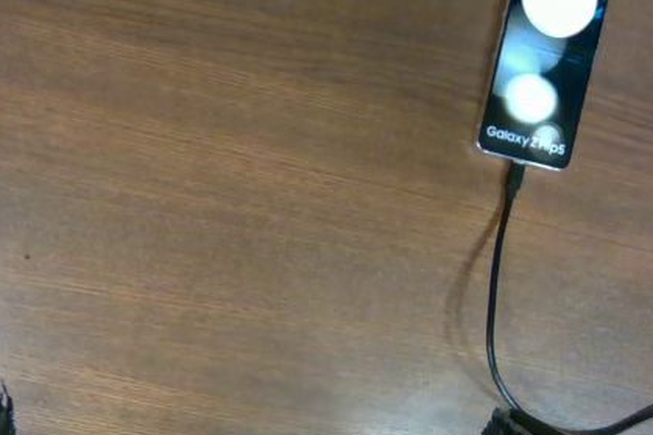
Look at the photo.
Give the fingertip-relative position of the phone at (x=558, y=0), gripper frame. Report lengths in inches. Right: 8.3 inches, up: 3.0 inches and forward: 12.9 inches.
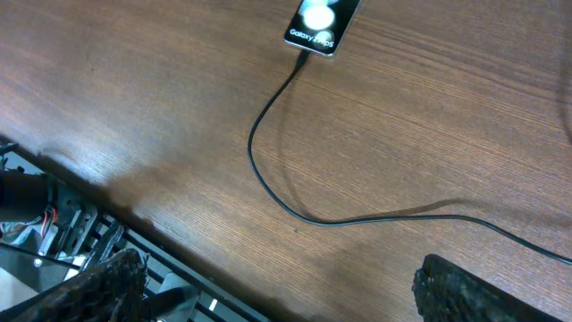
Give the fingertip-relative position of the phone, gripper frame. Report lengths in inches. Right: 1.9 inches, up: 3.3 inches and forward: 13.3 inches.
